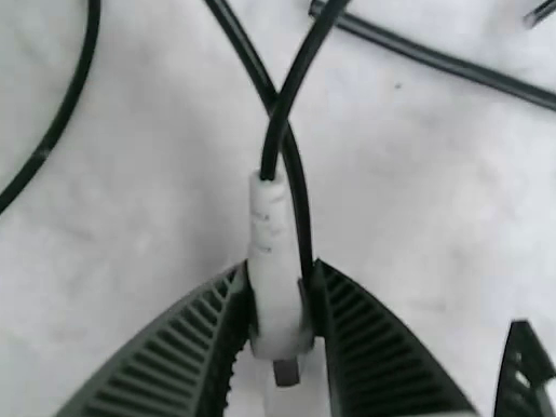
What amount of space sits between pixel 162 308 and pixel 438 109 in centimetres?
12.1

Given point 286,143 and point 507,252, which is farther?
point 507,252

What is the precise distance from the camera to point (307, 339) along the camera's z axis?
0.117 metres

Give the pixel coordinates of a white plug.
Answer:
[267,232]

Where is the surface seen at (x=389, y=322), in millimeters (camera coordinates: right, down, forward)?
(22, 23, 100)

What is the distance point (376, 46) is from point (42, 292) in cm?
14.8

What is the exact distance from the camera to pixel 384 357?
92mm

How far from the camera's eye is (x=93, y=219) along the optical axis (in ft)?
0.537

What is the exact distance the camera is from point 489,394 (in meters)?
0.205

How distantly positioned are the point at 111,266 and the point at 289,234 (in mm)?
91

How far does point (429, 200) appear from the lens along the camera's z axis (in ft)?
0.498

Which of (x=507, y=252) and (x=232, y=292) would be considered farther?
(x=507, y=252)

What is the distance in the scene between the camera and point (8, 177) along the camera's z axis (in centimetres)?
15.6

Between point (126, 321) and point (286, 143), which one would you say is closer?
point (286, 143)

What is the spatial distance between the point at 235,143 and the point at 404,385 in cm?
8.3

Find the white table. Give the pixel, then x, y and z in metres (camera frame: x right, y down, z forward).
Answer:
[464,210], at (0.058, 0.000, 0.153)

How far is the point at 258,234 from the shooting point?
10.8 cm

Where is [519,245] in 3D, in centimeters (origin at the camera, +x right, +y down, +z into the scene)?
(7.9, 1.2, 16.0)

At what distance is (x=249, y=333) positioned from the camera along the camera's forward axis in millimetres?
120
